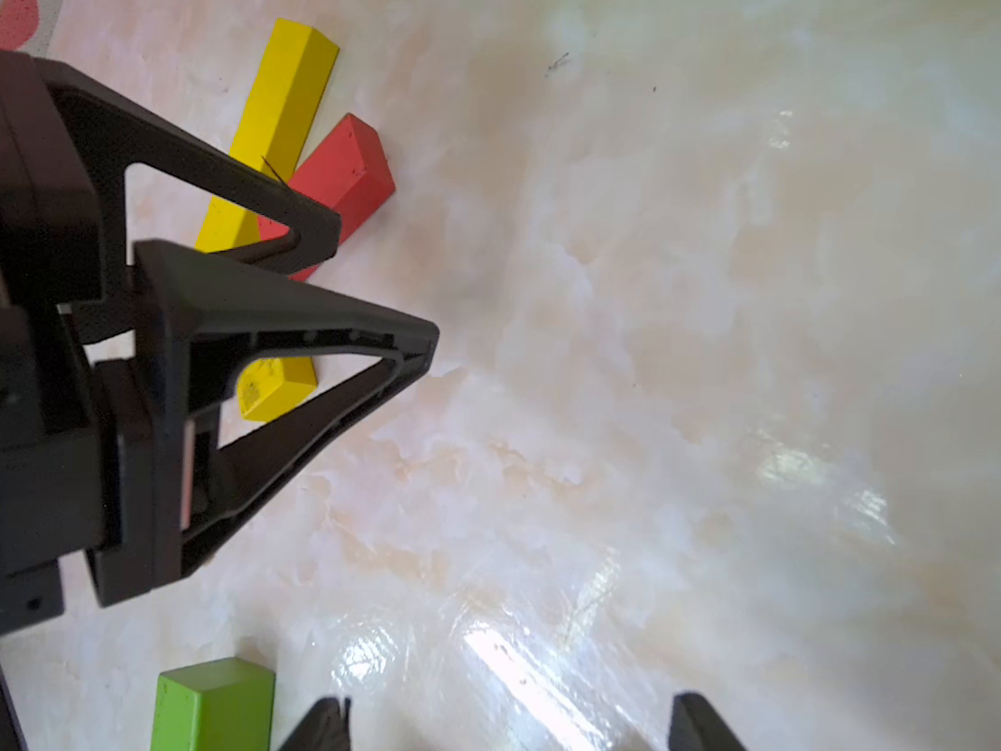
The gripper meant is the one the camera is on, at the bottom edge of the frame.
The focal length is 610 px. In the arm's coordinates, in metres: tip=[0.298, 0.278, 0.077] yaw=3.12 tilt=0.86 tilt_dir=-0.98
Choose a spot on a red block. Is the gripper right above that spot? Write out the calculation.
Red block: at (344, 178)
Where the gripper would land: (655, 659)
Offset right in the image ~ -0.104 m
Offset up in the image ~ 0.144 m
Image right, in the arm's axes = (cos(yaw), sin(yaw)) = (cos(3.12), sin(3.12)) = (-1.000, 0.022)
Image up, in the arm's axes = (-sin(yaw), cos(yaw)) = (-0.022, -1.000)
Move = offset right * image right + offset up * image up = -0.104 * (-1.000, 0.022) + 0.144 * (-0.022, -1.000) = (0.101, -0.146) m
Goal = tip + move = (0.298, 0.278) + (0.101, -0.146) = (0.399, 0.132) m
Distance to move = sqrt(0.101**2 + (-0.146)**2) = 0.178 m
Lined up (within 0.02 m)? 0.178 >= 0.02, so no
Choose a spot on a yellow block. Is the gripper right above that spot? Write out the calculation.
Yellow block: at (301, 54)
Where the gripper would land: (655, 659)
Offset right in the image ~ -0.135 m
Offset up in the image ~ 0.206 m
Image right, in the arm's axes = (cos(yaw), sin(yaw)) = (cos(3.12), sin(3.12)) = (-1.000, 0.022)
Image up, in the arm's axes = (-sin(yaw), cos(yaw)) = (-0.022, -1.000)
Move = offset right * image right + offset up * image up = -0.135 * (-1.000, 0.022) + 0.206 * (-0.022, -1.000) = (0.130, -0.209) m
Goal = tip + move = (0.298, 0.278) + (0.130, -0.209) = (0.428, 0.069) m
Distance to move = sqrt(0.130**2 + (-0.209)**2) = 0.246 m
Lined up (within 0.02 m)? 0.246 >= 0.02, so no
